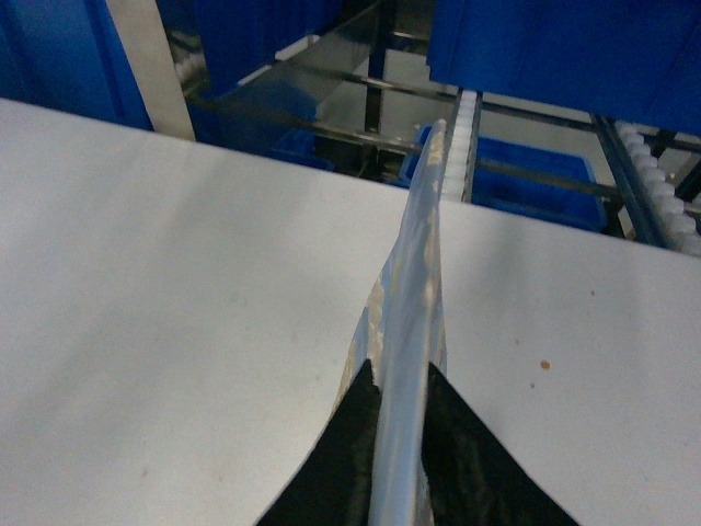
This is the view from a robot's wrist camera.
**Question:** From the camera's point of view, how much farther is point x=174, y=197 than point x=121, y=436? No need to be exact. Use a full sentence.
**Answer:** The camera's distance to point x=174, y=197 is greater than its distance to point x=121, y=436 by 10 cm.

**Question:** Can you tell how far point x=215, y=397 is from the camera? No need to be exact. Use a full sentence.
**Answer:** The camera depth at point x=215, y=397 is 22 cm.

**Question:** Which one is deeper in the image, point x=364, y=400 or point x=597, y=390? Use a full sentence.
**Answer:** Out of point x=597, y=390 and point x=364, y=400, the one further from the camera is point x=597, y=390.

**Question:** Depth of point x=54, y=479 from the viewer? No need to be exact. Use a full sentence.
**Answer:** From the viewpoint of this photo, point x=54, y=479 is 19 cm away.

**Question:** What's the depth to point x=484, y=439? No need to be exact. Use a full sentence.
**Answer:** From where the picture was taken, point x=484, y=439 is about 7 cm away.

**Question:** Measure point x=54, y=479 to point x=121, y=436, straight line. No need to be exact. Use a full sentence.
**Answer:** Measured in 3D, the distance from point x=54, y=479 to point x=121, y=436 is 3 cm.

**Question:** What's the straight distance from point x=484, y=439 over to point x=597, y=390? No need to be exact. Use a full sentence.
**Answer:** The distance of point x=484, y=439 from point x=597, y=390 is about 19 cm.

